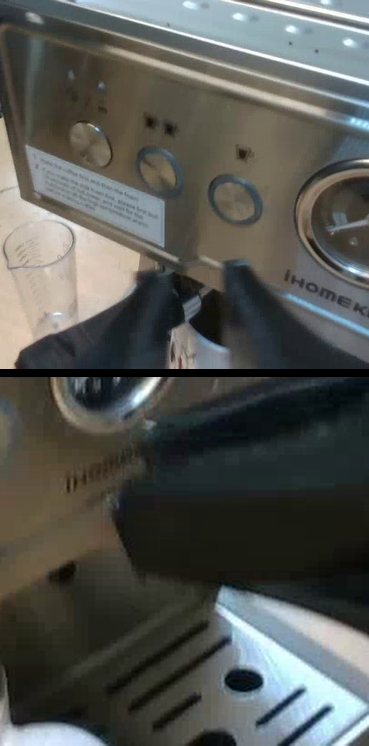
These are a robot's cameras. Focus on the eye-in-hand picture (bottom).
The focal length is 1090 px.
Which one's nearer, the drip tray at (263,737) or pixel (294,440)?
The nearer one is pixel (294,440).
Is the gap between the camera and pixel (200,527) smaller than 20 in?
Yep.
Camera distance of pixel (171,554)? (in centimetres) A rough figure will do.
It's roughly 22 cm from the lens.
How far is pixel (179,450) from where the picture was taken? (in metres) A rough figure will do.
Somewhere near 0.22 m.
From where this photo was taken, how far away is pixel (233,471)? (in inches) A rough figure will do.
Approximately 8 in.
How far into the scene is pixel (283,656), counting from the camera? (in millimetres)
Its depth is about 513 mm.
